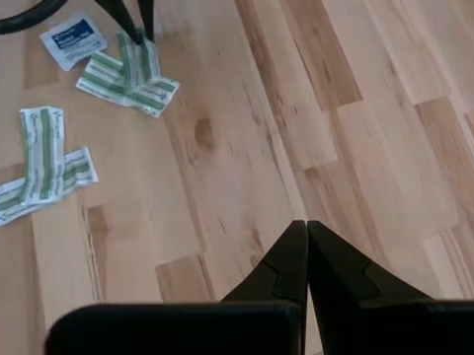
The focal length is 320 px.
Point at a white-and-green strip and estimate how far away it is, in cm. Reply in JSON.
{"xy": [41, 118], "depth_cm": 28.7}
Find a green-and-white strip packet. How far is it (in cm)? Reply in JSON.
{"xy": [7, 208], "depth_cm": 26.4}
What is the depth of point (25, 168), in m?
0.276
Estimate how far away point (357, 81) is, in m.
0.313
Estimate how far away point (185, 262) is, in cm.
26.3
